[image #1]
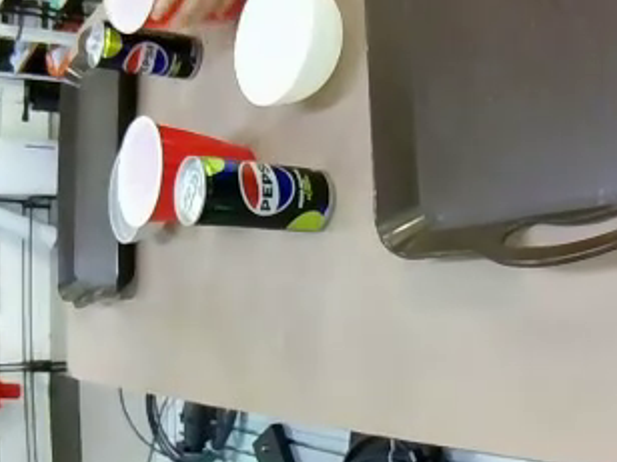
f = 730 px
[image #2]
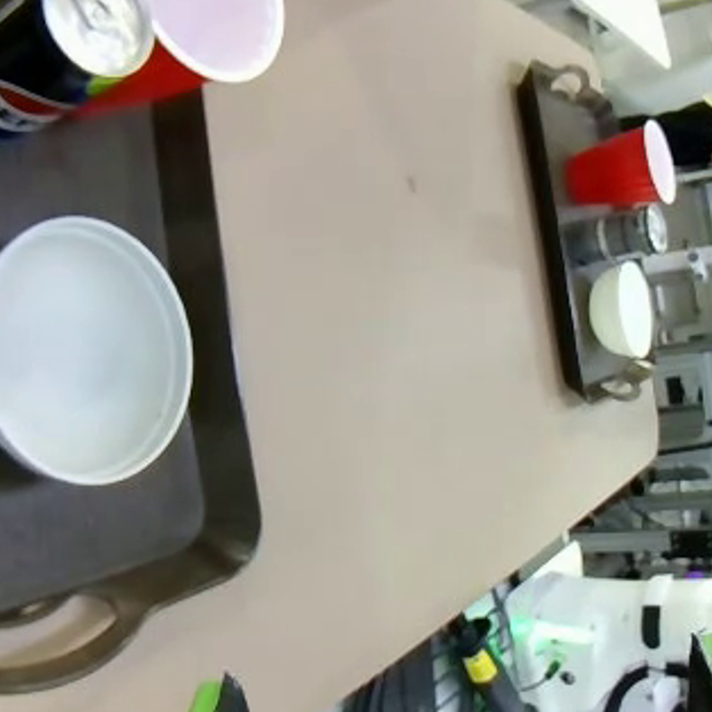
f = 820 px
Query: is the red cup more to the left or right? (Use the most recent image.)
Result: Right
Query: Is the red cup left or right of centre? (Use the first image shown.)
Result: Left
